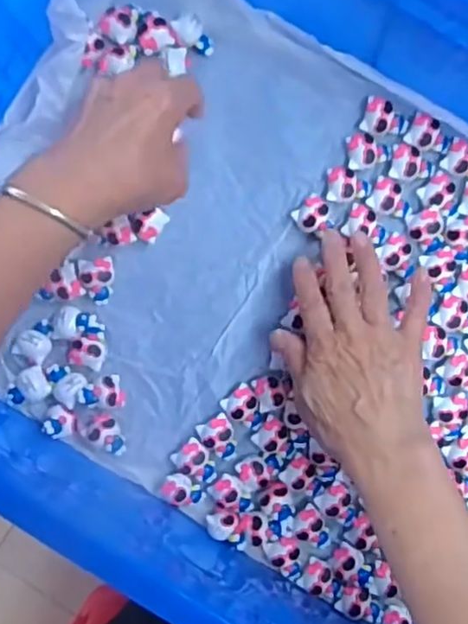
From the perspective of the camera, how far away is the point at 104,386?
48.2cm

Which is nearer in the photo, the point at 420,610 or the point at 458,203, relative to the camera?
the point at 420,610

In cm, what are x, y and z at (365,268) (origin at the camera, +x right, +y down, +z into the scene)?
(9.0, -2.9, 44.1)

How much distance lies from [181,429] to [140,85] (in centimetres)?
24.2

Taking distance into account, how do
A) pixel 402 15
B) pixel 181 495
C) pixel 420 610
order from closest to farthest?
pixel 420 610 < pixel 402 15 < pixel 181 495

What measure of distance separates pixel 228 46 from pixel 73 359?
0.265m

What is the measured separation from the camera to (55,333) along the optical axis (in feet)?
1.628

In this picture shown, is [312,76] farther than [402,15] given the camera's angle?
Yes

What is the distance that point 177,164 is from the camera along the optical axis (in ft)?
1.402

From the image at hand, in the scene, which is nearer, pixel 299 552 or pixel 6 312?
pixel 6 312

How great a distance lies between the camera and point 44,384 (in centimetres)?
49.1

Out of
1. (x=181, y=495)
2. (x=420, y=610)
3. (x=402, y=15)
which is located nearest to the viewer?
(x=420, y=610)

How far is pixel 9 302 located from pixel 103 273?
14.7 centimetres

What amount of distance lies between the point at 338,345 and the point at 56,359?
221mm

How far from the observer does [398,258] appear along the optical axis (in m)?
0.476

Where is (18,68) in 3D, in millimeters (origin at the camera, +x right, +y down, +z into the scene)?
(-153, -171, 490)

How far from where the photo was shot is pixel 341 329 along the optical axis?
42.6cm

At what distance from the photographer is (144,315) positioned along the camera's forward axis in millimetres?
506

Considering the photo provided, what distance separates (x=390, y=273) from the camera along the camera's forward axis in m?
0.487

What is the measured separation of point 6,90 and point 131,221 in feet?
0.406

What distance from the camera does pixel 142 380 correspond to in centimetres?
49.8

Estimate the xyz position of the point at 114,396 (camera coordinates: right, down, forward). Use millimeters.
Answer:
(-89, 64, 482)

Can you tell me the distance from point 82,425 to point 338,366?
206 mm
